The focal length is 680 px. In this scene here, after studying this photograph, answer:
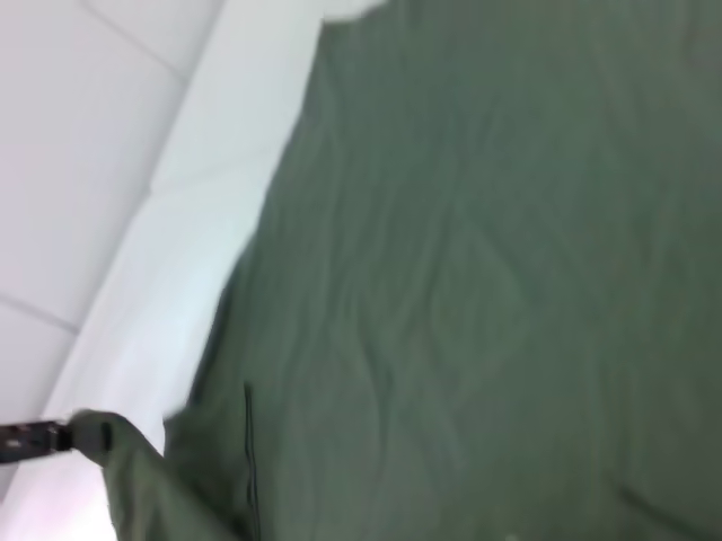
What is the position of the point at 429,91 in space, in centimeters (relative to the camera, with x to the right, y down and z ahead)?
(4.7, -14.0, 52.7)

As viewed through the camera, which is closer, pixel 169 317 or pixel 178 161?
pixel 169 317

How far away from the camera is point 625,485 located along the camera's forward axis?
284 millimetres

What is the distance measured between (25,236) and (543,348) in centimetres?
74.8

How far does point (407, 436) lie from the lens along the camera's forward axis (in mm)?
383

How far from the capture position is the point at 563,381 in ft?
1.074

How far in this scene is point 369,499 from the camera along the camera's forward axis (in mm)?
383

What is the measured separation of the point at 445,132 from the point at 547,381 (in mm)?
220

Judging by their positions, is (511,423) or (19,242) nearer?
(511,423)

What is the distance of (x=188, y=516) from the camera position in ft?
1.465

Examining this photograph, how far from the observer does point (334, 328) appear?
47.9 cm

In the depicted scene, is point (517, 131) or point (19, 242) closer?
point (517, 131)

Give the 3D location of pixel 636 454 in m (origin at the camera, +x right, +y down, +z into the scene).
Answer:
(0.112, 0.076, 0.286)

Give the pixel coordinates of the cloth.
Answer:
(450, 282)

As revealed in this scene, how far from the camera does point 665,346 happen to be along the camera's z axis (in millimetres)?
299

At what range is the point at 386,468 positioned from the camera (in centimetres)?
38.4

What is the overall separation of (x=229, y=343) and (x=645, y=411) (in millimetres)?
364

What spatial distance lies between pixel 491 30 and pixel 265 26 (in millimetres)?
449
